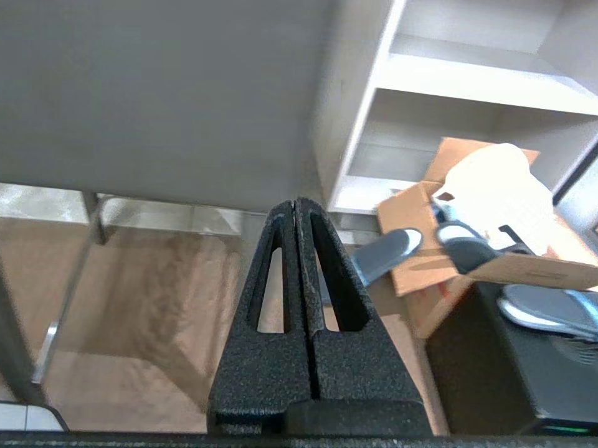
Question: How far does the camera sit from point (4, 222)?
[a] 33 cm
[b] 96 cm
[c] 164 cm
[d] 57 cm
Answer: [b] 96 cm

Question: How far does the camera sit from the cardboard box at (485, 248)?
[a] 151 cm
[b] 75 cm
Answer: [b] 75 cm

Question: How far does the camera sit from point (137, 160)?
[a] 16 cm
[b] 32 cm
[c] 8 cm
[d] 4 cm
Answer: [b] 32 cm

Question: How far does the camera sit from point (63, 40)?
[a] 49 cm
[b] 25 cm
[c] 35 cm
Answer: [b] 25 cm

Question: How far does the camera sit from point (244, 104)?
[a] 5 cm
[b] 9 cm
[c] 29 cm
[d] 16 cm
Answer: [c] 29 cm

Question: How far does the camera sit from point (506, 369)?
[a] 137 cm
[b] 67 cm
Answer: [b] 67 cm

